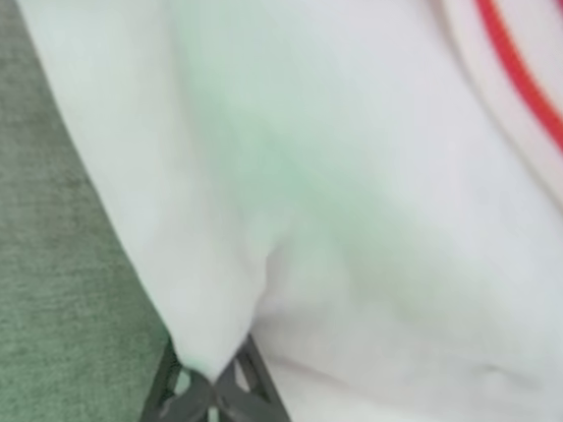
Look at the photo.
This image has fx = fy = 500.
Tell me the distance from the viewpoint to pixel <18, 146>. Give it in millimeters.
80 millimeters
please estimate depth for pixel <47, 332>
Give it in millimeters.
89 millimeters
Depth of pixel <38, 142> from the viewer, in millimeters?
80 millimeters
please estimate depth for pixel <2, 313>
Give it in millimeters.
86 millimeters
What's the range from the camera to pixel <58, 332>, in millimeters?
89 millimeters
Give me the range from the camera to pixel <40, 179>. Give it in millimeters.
82 millimeters
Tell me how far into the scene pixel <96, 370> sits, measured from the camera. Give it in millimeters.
92 millimeters
